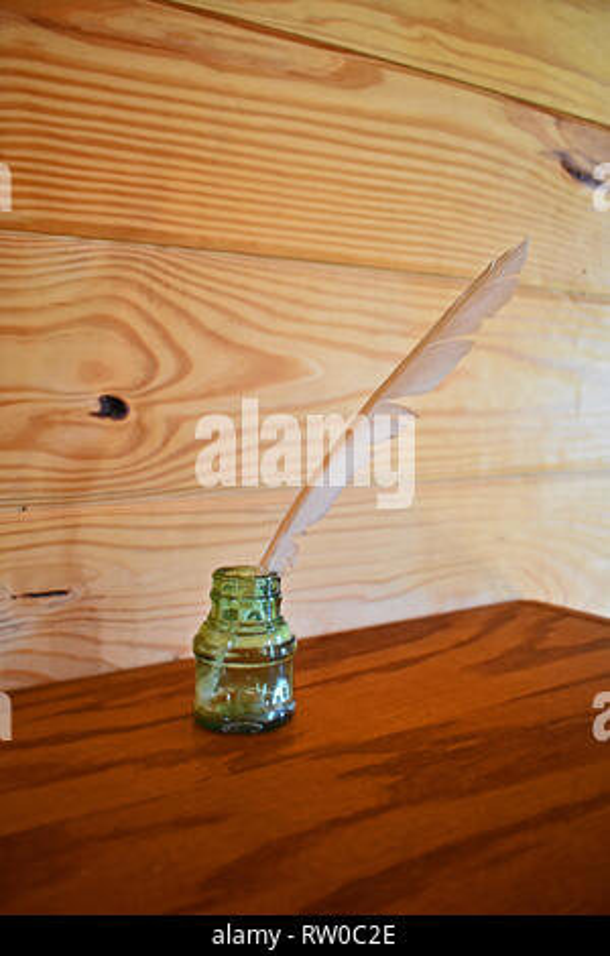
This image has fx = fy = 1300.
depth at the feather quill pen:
54.1 centimeters
